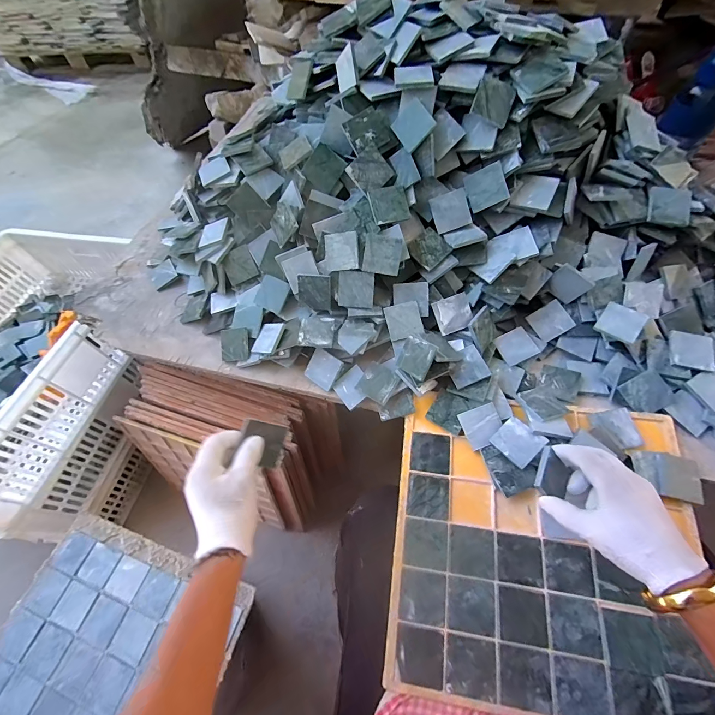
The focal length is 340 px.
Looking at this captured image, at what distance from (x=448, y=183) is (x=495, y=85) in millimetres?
116

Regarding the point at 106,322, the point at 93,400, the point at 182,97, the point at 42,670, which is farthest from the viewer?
the point at 182,97

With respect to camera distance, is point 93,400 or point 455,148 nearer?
point 455,148

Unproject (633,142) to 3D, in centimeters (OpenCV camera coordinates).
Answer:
(36.8, -28.6, 45.1)

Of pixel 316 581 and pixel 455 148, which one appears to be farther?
pixel 316 581

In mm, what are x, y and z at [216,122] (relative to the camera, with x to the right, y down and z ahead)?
(-526, -876, 1264)

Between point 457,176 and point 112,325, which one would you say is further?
point 112,325

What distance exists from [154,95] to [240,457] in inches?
62.04

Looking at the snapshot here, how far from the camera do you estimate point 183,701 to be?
0.243 m

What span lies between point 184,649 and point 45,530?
65.9cm

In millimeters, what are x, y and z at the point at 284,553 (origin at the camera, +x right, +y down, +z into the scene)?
(-173, 461, 799)

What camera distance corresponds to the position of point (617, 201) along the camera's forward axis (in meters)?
0.461

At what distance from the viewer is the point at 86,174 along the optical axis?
5.646 ft

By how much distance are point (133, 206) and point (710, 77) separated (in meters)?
1.881

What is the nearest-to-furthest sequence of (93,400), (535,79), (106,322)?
(535,79) → (106,322) → (93,400)

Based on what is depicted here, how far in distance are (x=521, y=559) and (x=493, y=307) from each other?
316 millimetres

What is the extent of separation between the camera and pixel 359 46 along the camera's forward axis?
45.8 centimetres

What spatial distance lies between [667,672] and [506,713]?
161 mm

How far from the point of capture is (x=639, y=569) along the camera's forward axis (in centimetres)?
28.6

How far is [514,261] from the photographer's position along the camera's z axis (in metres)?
0.456

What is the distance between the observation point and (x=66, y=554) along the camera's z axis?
0.516m

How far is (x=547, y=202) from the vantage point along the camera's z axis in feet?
1.446

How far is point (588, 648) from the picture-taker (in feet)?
1.127
